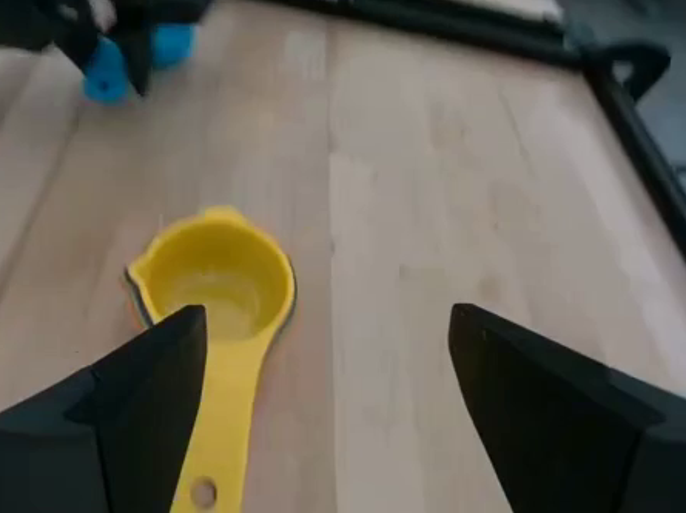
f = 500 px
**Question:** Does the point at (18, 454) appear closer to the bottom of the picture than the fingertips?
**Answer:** Yes

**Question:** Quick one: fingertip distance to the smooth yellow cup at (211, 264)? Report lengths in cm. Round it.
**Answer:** 16 centimetres

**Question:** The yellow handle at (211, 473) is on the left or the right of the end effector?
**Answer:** Left

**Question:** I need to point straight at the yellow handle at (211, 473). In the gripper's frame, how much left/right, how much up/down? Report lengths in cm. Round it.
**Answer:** 4 centimetres to the left / 9 centimetres down

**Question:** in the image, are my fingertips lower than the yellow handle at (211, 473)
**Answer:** No

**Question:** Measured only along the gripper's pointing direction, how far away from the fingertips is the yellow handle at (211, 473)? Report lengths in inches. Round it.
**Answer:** 2 inches

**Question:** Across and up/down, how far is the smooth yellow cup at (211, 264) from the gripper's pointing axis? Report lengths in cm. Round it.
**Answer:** 5 centimetres to the left / 5 centimetres down

